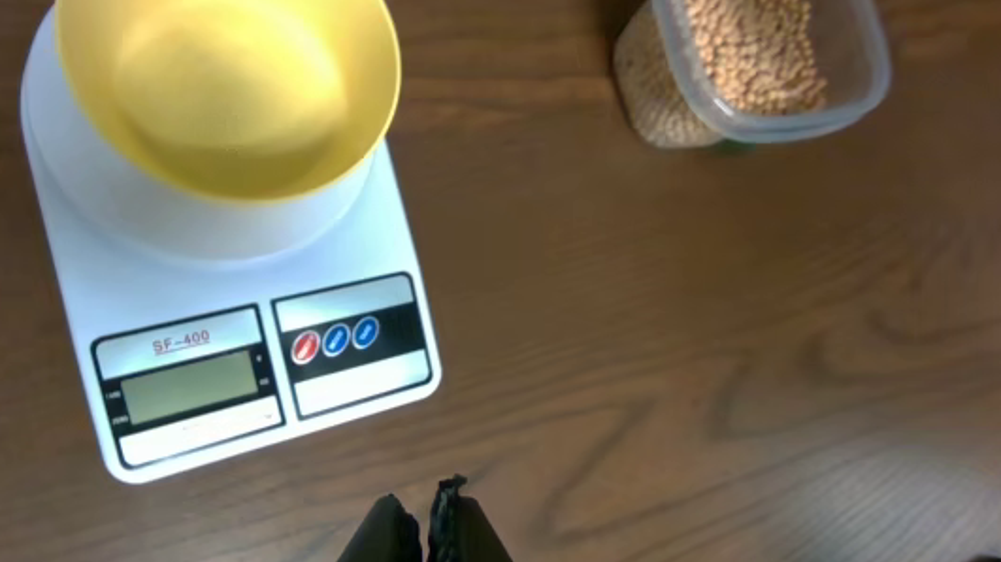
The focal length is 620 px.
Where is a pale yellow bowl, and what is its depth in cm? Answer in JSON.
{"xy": [232, 70], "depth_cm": 25.9}
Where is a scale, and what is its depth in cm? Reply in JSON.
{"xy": [255, 338], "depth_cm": 26.6}
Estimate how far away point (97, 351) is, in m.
0.243
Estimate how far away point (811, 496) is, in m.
0.397
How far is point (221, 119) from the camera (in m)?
0.257
